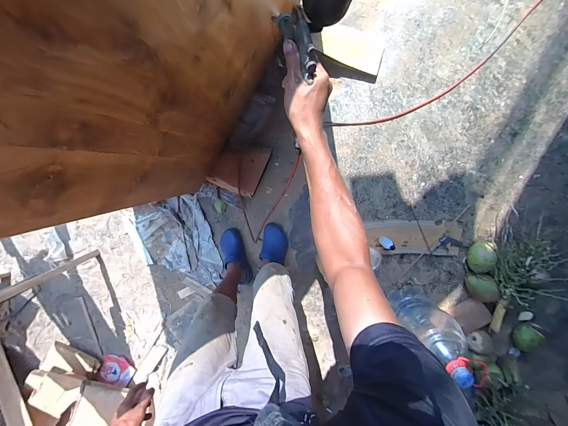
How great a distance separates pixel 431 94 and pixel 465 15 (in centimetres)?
31.8

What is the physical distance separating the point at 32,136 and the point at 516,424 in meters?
1.908

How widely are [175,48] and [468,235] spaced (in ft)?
4.404

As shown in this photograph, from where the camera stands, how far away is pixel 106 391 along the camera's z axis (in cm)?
126.3

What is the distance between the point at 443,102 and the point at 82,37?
49.03 inches

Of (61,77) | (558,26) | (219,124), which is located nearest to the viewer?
(61,77)

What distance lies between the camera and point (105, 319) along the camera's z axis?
1400mm

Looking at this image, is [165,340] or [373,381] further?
[165,340]

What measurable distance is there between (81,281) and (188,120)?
112.9 centimetres

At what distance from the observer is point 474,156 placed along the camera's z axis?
1184mm

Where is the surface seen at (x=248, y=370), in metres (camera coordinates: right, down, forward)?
(-0.081, 0.359, 0.615)

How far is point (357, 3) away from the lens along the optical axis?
1130 mm

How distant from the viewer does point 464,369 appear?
85.5cm

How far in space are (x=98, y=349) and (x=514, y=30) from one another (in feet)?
7.976

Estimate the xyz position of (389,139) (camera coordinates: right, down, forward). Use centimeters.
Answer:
(45.9, -31.7, 117.0)

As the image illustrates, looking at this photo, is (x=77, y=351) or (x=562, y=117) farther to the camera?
(x=77, y=351)

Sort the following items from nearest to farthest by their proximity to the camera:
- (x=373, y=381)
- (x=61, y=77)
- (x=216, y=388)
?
1. (x=373, y=381)
2. (x=61, y=77)
3. (x=216, y=388)

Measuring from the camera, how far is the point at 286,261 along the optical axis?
129.7 cm

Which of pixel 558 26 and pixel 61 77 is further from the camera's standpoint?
pixel 558 26

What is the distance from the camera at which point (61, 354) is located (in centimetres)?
135.2

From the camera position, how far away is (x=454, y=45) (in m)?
1.104

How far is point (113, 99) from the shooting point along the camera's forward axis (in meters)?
0.473

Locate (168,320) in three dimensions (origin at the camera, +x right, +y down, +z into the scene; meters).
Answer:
(-0.599, 0.557, 1.401)
